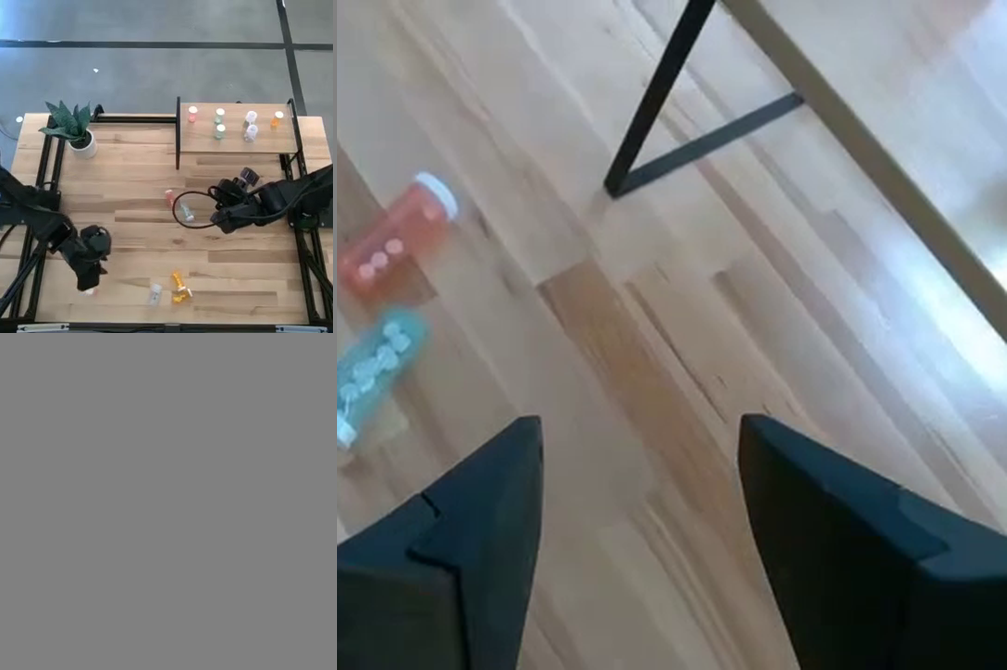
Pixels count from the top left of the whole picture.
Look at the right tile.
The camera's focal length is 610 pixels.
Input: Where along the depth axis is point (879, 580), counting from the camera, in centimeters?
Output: 6.7
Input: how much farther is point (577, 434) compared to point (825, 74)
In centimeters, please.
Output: 6.9
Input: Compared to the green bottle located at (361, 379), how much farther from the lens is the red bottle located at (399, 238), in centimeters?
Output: 4.2
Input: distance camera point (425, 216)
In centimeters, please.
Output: 29.2
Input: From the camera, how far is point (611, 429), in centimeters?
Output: 29.3
